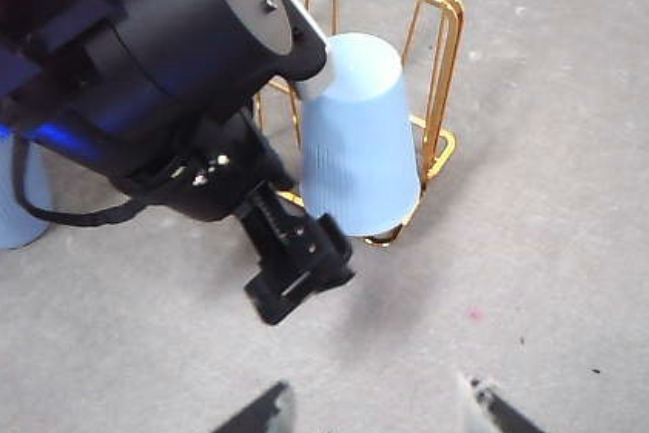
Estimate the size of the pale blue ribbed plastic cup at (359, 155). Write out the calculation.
Real size ~ 12.3 cm
Endpoints: (359, 34), (359, 234)
Apparent size = 234 - 34 = 200 px
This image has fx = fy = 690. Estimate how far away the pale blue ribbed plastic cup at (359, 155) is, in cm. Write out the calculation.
Distance from the camera = focal length * real size / apparent size = 690 * 12.3 / 200 = 42.4 cm
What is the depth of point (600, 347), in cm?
47.5
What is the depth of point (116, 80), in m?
0.246
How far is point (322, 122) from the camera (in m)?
0.382
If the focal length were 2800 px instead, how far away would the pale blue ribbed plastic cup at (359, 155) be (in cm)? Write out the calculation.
Distance from the camera = focal length * real size / apparent size = 2800 * 12.3 / 200 = 172.2 cm
